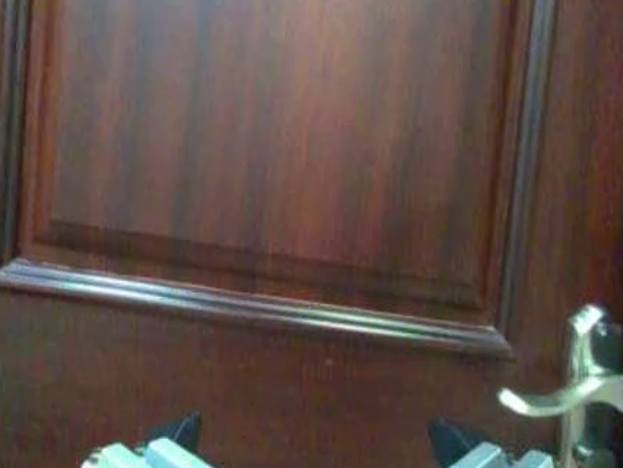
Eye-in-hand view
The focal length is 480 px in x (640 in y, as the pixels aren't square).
camera-to-silver lever handle at (x=578, y=395) distance:
0.372 metres
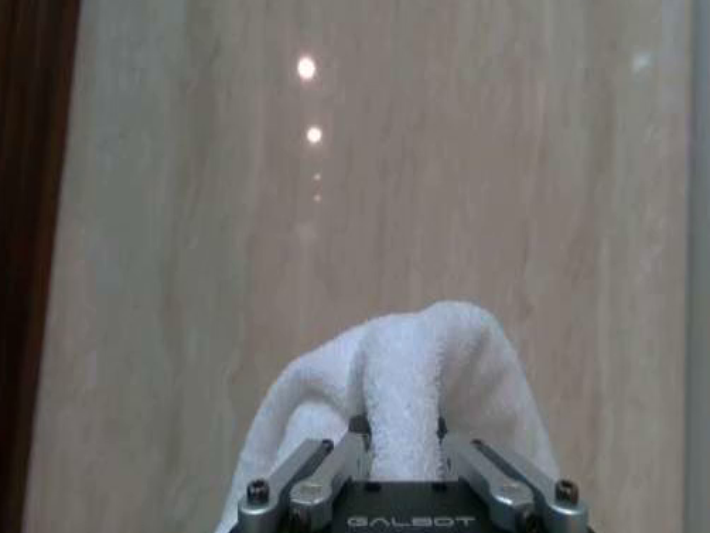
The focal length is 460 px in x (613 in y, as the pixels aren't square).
camera-to-towel at (x=427, y=354) distance:
0.192 metres
